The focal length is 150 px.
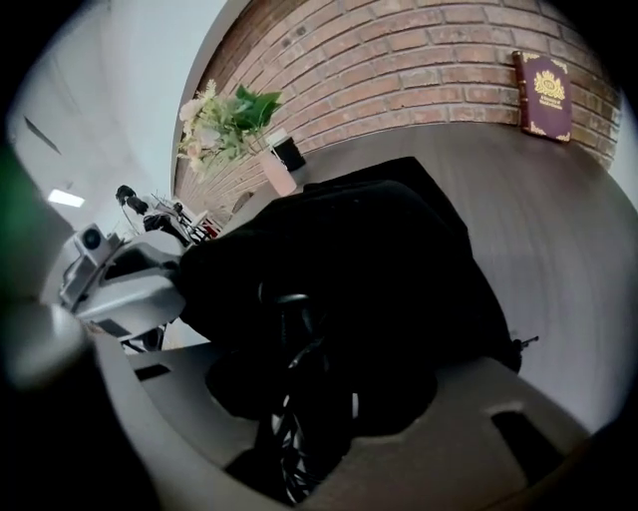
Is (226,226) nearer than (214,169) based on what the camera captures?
No

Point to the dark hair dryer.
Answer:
(291, 317)

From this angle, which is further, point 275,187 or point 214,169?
point 275,187

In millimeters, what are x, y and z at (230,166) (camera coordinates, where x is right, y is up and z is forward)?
(-707, 667, 1005)

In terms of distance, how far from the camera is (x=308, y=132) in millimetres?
561

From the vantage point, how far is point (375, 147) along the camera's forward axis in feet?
1.183

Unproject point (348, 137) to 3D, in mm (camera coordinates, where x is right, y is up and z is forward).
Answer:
(115, 447, 509)

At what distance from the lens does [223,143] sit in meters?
0.250

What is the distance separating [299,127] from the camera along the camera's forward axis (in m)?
0.555

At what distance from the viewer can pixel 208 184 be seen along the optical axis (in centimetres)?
143.9

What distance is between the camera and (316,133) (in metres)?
0.551

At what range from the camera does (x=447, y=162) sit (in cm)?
19.9

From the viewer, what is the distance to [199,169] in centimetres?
26.6

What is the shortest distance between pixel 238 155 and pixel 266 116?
0.127m

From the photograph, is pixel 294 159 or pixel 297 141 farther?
pixel 297 141

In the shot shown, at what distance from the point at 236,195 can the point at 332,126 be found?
1.226 metres

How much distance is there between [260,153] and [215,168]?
4.57 inches

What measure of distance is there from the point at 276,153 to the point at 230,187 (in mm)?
1065
